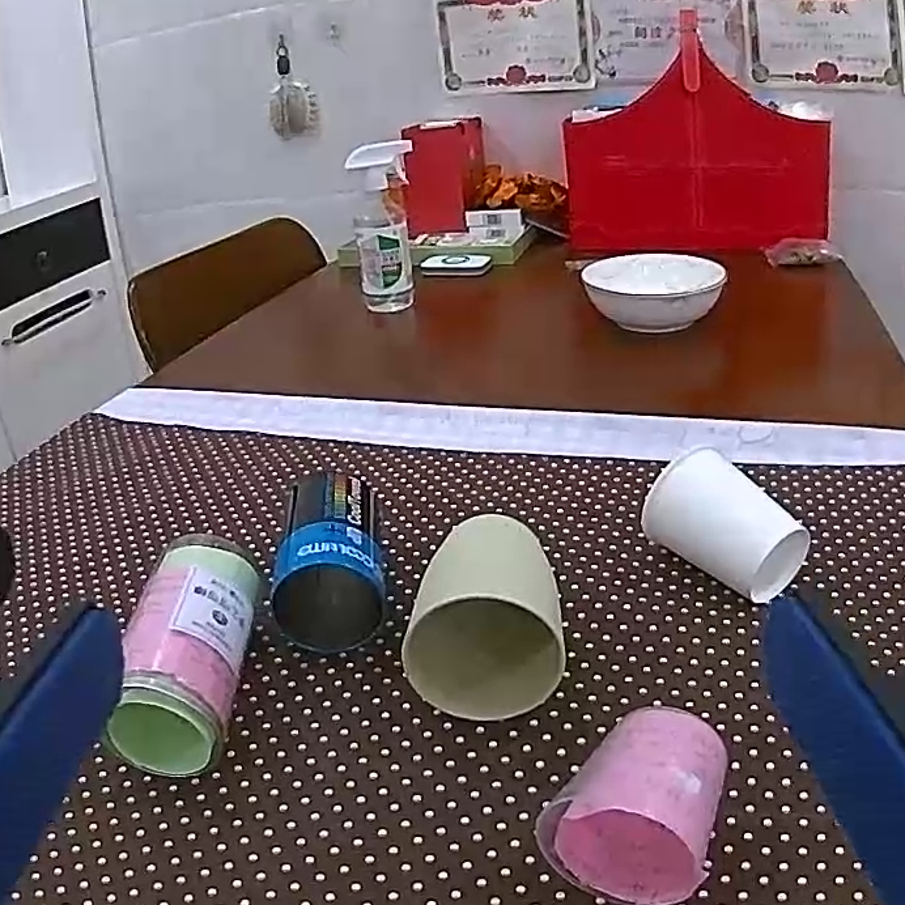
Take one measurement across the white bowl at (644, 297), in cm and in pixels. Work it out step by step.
Physical span ≈ 14.8 cm
Edge pixels: (587, 293), (721, 293)
Span in pixels = 721 − 587 = 134 px
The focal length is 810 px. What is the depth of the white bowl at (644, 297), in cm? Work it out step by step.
Distance = focal length × physical span / span in pixels = 810 × 14.8 / 134 = 89.5 cm
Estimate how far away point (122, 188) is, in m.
1.702
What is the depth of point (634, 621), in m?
0.440
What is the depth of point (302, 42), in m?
1.448
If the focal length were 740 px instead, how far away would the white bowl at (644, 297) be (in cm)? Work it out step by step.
Distance = focal length × physical span / span in pixels = 740 × 14.8 / 134 = 81.7 cm
